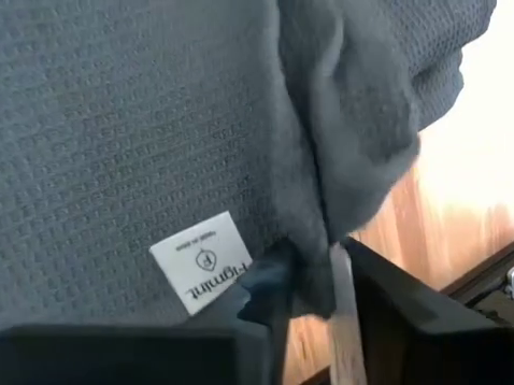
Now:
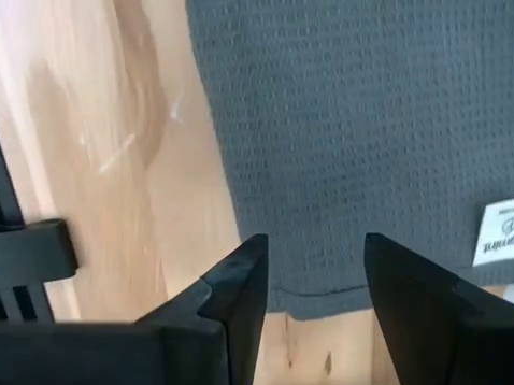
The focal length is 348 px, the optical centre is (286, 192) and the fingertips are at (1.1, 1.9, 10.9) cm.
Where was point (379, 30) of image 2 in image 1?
out of view
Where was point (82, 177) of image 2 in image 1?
out of view
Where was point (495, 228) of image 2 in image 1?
[187, 268]
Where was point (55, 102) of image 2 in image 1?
out of view
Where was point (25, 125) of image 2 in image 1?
out of view
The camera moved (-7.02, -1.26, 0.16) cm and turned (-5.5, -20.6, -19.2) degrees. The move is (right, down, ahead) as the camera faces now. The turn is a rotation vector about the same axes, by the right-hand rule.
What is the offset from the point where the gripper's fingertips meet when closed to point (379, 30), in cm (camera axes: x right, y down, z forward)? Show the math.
Same point in image 1: out of view, so can't triangulate
Estimated depth ≈ 11.4 cm
Right of the camera = (x - centre x) · depth / focal length = (379 - 286) · 11.4 / 348 = 3.0 cm
Down from the camera = (y - centre y) · depth / focal length = (30 - 192) · 11.4 / 348 = -5.3 cm
From the fingertips = (right, down, depth) - fingertips = (3.0, -5.3, 11.4) - (1.1, 1.9, 10.9) = (1.9, -7.2, 0.5) cm
Is that point where the fingertips would close? no
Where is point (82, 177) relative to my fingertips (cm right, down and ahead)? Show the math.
Same point in image 1: out of view, so can't triangulate
Estimated depth ≈ 14.5 cm
Right of the camera = (x - centre x) · depth / focal length = (82 - 286) · 14.5 / 348 = -8.5 cm
Down from the camera = (y - centre y) · depth / focal length = (177 - 192) · 14.5 / 348 = -0.6 cm
From the fingertips = (right, down, depth) - fingertips = (-8.5, -0.6, 14.5) - (1.1, 1.9, 10.9) = (-9.6, -2.5, 3.6) cm
Is that point where the fingertips would close? no
